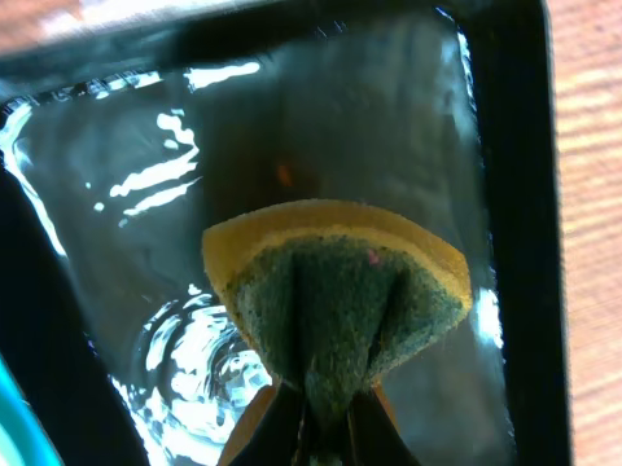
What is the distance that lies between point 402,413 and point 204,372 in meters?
0.097

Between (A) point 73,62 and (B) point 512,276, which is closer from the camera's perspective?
(A) point 73,62

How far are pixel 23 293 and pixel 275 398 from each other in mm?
112

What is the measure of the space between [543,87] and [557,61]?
0.177 feet

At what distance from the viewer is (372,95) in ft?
0.523

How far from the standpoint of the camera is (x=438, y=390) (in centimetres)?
20.1

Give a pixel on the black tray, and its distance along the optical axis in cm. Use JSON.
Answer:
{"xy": [509, 194], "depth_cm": 16.2}

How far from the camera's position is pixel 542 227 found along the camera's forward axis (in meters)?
0.152

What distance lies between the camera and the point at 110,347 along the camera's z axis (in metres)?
0.170

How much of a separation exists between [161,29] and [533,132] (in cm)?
12.4

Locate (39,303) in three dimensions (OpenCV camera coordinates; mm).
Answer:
(-94, 24, 148)

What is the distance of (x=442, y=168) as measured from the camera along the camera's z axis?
17.1 centimetres

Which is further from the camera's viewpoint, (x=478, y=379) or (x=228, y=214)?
(x=478, y=379)

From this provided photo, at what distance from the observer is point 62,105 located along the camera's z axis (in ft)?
0.475

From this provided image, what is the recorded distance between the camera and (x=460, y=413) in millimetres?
206

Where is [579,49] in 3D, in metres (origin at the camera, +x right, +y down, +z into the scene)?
(0.113, -0.077, 0.171)

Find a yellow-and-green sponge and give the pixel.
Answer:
(334,291)

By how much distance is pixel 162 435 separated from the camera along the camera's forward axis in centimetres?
18.4
